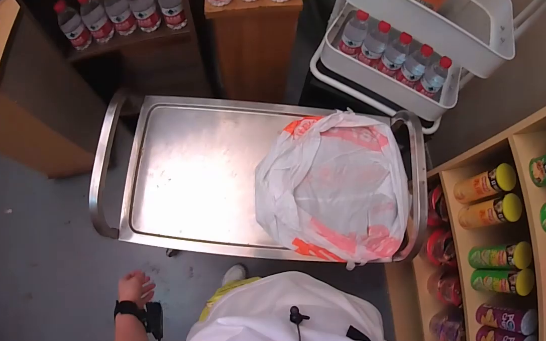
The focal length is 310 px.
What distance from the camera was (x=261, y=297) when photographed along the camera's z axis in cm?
43.1

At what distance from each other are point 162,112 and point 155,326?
544 millimetres

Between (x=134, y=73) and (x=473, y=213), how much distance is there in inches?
53.21

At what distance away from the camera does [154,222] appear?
2.344 feet

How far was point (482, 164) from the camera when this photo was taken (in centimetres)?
67.8

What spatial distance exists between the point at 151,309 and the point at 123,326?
0.253ft

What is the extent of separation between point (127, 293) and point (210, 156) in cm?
39.0

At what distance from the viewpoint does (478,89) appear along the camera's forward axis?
1.00 meters

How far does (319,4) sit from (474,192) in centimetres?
66.3

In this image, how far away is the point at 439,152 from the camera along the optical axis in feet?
5.19

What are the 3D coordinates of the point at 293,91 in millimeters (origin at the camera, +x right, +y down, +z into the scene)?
(65, -264, 1009)

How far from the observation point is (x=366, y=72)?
76.7cm

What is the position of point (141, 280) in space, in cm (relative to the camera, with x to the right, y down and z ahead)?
(-27.5, 22.4, 56.6)

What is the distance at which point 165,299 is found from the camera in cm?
123.7

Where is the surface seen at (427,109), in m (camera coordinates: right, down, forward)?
(0.428, -0.172, 0.771)

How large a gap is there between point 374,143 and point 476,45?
0.37 meters

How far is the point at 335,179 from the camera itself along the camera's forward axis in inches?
29.74

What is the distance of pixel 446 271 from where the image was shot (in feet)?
2.99
